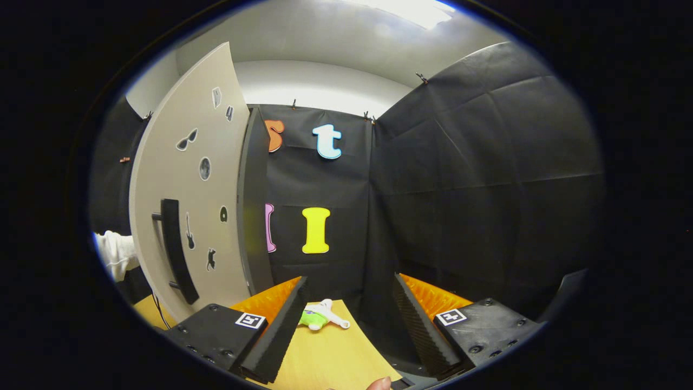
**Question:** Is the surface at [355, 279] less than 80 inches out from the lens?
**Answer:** yes

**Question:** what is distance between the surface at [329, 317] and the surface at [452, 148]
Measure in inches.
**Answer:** about 34.6 inches

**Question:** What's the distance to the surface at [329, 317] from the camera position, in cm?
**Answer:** about 53.7 centimeters

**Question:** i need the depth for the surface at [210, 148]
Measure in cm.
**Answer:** about 23.2 centimeters

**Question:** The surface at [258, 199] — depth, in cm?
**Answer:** about 56.8 centimeters

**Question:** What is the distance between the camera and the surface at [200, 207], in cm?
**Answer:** about 20.9 centimeters

